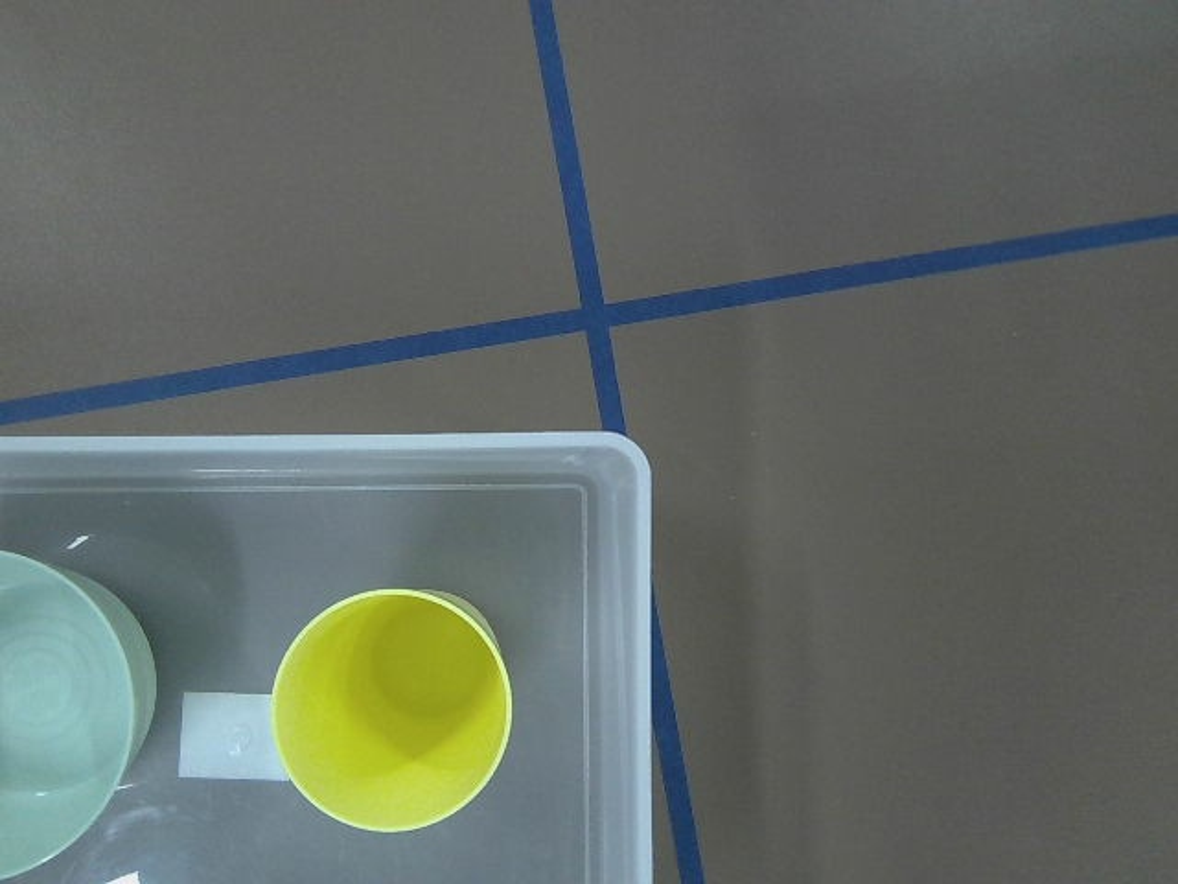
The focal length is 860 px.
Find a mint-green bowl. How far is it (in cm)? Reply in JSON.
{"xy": [76, 654], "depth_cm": 35.1}
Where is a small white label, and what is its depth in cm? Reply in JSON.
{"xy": [227, 737], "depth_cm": 35.3}
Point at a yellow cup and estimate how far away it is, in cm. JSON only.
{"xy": [391, 713], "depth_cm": 34.5}
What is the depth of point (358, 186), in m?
0.368
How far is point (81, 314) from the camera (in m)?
0.361
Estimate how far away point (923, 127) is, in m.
0.379
